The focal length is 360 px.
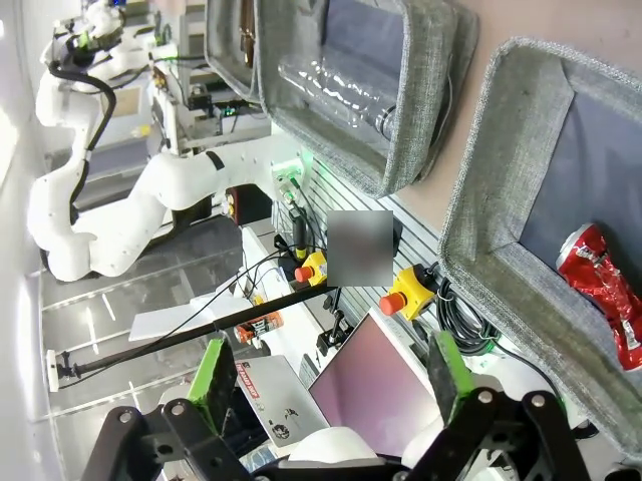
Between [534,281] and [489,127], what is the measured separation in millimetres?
161

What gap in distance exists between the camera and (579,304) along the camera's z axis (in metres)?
0.278

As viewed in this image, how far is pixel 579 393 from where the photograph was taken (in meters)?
0.221

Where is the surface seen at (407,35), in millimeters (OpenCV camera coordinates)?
(71, -175, 260)

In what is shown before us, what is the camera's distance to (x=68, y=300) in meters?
2.967

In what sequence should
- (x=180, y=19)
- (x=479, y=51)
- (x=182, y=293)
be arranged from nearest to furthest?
1. (x=479, y=51)
2. (x=180, y=19)
3. (x=182, y=293)

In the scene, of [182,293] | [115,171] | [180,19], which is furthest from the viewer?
[115,171]

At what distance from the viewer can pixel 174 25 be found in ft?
5.976

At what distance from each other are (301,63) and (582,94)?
0.425 metres

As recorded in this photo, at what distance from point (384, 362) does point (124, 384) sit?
2676 millimetres

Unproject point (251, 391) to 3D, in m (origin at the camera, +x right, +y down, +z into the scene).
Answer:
(-0.220, 0.454, 1.074)

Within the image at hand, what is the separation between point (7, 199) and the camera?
256.5 cm

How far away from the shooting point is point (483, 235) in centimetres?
34.0

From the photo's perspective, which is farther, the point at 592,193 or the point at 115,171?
the point at 115,171

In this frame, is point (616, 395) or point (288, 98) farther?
point (288, 98)

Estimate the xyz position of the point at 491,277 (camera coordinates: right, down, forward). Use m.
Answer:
(0.167, 0.029, 0.331)

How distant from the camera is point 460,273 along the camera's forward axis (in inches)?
12.79

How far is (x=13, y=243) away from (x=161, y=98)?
210.8 centimetres

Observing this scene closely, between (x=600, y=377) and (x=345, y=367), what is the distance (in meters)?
0.676

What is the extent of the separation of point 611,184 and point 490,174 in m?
0.114

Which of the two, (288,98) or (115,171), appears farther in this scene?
(115,171)

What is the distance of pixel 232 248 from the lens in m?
3.900

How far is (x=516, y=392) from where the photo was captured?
45.6 cm
